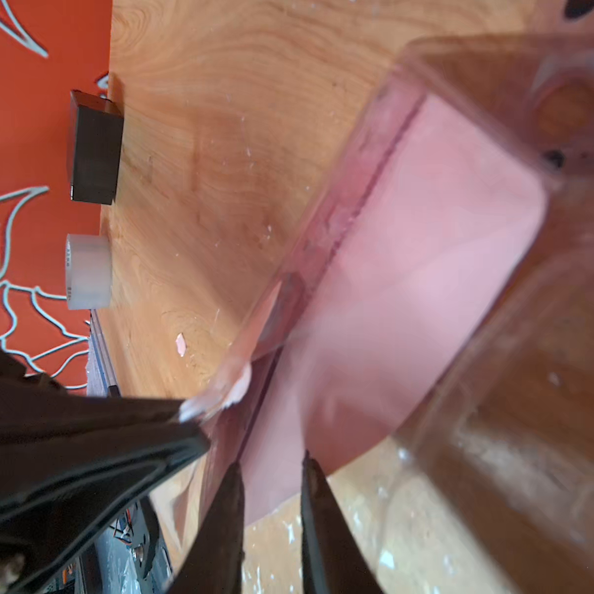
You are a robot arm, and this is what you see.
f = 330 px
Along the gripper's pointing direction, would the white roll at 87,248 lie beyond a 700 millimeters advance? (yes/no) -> No
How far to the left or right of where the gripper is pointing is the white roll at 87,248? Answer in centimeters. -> 24.4 centimeters to the left
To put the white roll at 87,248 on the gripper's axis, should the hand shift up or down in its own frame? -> Down
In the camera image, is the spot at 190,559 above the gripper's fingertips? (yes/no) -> No
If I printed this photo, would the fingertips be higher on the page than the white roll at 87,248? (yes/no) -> No
